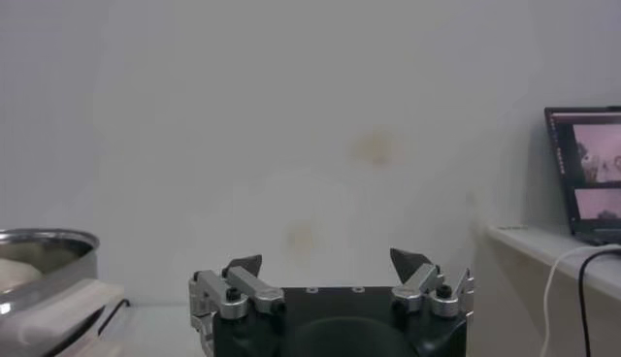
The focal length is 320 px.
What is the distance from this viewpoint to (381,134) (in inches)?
25.63

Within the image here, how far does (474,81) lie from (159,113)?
63.5 cm

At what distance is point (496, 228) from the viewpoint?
2.215ft

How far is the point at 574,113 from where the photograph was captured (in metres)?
0.648

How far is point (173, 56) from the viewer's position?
1.996ft

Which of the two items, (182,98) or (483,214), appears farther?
(483,214)

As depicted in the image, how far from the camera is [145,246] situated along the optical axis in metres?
0.652

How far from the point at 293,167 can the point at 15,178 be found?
54.4cm

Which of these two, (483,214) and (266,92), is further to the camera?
(483,214)

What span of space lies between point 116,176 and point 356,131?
0.486 meters

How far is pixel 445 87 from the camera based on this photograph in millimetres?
647

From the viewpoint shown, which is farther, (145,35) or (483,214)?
(483,214)

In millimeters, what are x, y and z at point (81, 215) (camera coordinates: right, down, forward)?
(-466, 63, 636)

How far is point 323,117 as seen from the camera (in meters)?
0.640

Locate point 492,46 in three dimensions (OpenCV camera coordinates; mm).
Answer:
(365, -281, 644)

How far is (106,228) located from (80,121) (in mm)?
215

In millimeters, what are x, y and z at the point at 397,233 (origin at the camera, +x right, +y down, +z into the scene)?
(179, 103, 677)

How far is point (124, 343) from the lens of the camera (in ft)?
1.768

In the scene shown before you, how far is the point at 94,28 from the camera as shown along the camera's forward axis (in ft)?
1.953

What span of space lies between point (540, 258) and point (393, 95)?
38.9 centimetres

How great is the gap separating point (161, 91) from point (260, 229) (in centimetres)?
33.2
